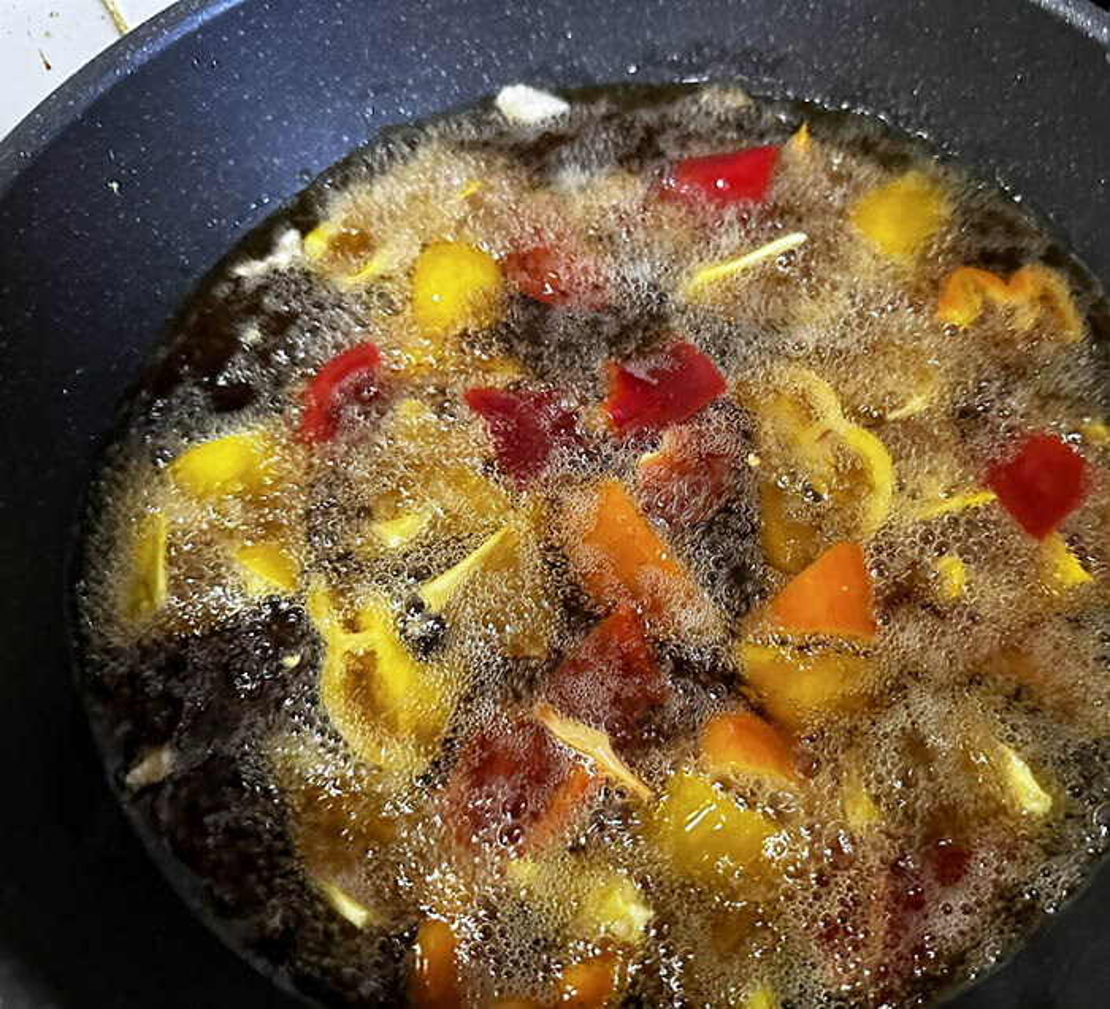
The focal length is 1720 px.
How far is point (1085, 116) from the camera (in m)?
0.543
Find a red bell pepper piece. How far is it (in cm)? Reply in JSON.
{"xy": [609, 678], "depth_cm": 48.2}
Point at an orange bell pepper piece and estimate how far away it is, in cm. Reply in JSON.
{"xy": [1010, 294], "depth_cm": 54.5}
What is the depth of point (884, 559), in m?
0.496
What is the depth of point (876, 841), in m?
0.462
